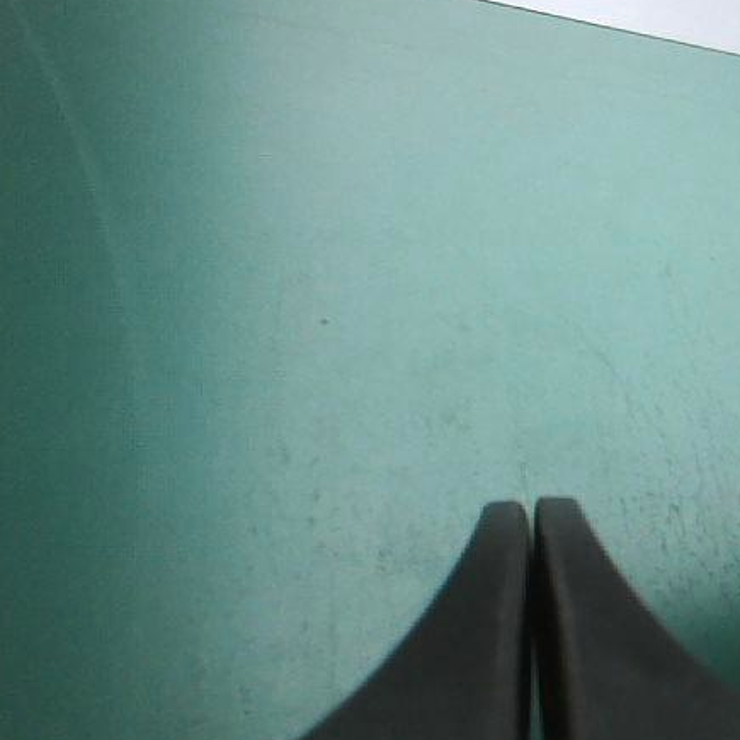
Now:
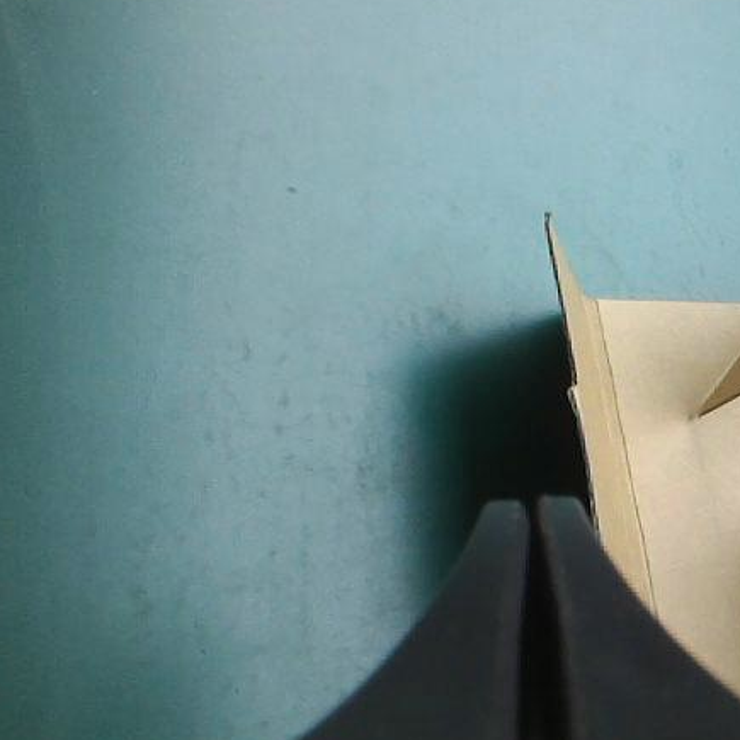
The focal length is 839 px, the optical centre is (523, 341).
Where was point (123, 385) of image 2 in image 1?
[184, 489]
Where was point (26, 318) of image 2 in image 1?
[110, 439]
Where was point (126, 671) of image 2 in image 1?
[184, 727]
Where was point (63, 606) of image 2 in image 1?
[134, 673]
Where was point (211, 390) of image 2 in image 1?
[256, 491]
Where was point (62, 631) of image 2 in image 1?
[133, 694]
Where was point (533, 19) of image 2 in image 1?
[532, 162]
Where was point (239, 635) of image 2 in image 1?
[276, 698]
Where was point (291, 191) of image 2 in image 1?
[323, 322]
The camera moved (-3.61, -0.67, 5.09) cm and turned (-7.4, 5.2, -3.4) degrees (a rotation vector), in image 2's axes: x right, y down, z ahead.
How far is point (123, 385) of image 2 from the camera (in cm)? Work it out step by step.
In image 1: (184, 489)
Lens distortion: small
With the camera's turn undone = (184, 489) rotated by (7.4, -5.2, 3.4) degrees = (92, 360)
Parallax in x = 92 − 123 = -31 px
Pixels from centre = 92 − 523 = -431 px
Depth = (focal length × move right − pixels from centre × move ahead) ÷ parallax = (839 × (-3.61) − (-431) × 5.09) ÷ (-31) = (-3028.79 − (-2193.79)) ÷ (-31) = -835 ÷ (-31) = 26.9 cm
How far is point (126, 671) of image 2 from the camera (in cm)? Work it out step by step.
In image 1: (184, 727)
Lens distortion: small
With the camera's turn undone = (184, 727) rotated by (7.4, -5.2, 3.4) degrees = (92, 593)
Parallax in y = 593 − 671 = -78 px
Pixels from centre = 593 − 341 = 252 px
Depth = (focal length × move down − pixels from centre × move ahead) ÷ parallax = (839 × (-0.67) − 252 × 5.09) ÷ (-78) = (-562.13 − 1282.68) ÷ (-78) = -1844.81 ÷ (-78) = 23.7 cm
